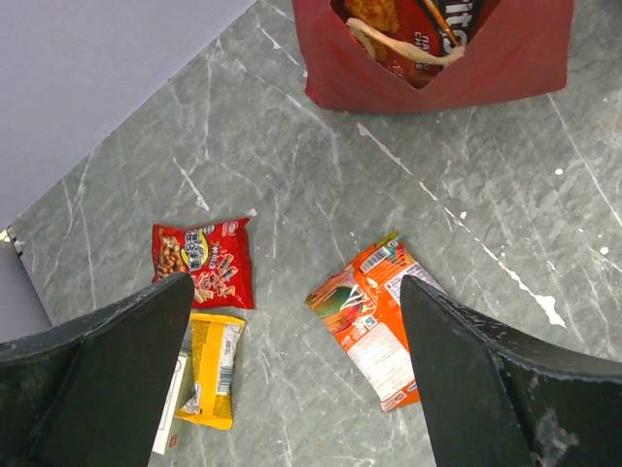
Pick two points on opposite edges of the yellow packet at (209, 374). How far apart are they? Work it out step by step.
True size ≈ 12.4 cm
Edge pixels: (203, 424), (217, 315)
Size in pixels = √((217 − 203)² + (424 − 315)²) = 110 px
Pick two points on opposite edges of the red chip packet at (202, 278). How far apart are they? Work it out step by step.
True size ≈ 10.1 cm
Edge pixels: (199, 226), (204, 307)
Size in pixels = √((204 − 199)² + (307 − 226)²) = 81 px
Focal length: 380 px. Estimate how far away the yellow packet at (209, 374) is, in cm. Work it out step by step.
Depth = focal length × true size ÷ size in pixels = 380 × 12.4 ÷ 110 = 42.8 cm
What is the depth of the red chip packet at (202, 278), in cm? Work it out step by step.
Depth = focal length × true size ÷ size in pixels = 380 × 10.1 ÷ 81 = 47.4 cm
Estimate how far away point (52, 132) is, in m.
0.55
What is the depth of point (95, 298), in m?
0.54
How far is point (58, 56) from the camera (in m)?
0.48
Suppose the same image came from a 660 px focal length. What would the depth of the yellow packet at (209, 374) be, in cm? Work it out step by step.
Depth = focal length × true size ÷ size in pixels = 660 × 12.4 ÷ 110 = 74.4 cm
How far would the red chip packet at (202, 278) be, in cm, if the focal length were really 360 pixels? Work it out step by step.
Depth = focal length × true size ÷ size in pixels = 360 × 10.1 ÷ 81 = 44.9 cm
